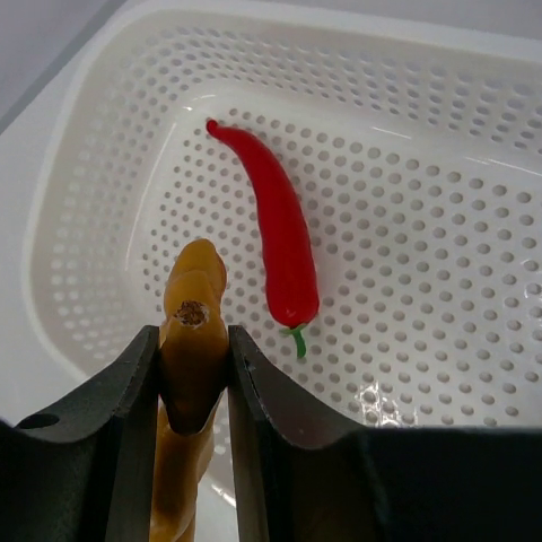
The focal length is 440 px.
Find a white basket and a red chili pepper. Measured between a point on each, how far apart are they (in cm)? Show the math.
White basket: pixel (418, 136), depth ≈ 25.6 cm
Red chili pepper: pixel (293, 298), depth ≈ 26.7 cm
Offset across the image ≈ 11.9 cm
Depth offset = 26.7 - 25.6 = 1.1 cm
Total distance = sqrt(offset across the image^2 + depth offset^2) = sqrt(11.9^2 + 1.1^2) = 12.0 cm
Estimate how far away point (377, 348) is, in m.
0.269
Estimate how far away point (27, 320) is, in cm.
44.1
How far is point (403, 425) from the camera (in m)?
0.260
